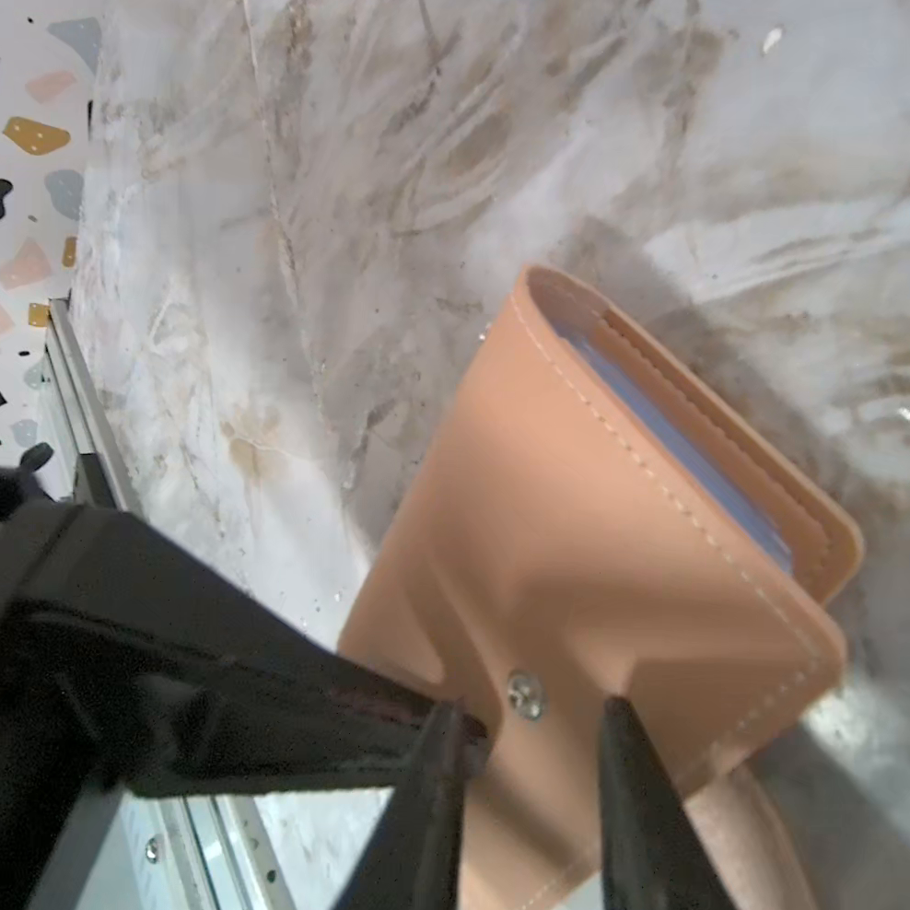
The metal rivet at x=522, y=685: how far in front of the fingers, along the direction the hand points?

0.6 in

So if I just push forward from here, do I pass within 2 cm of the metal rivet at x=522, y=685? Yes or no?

yes

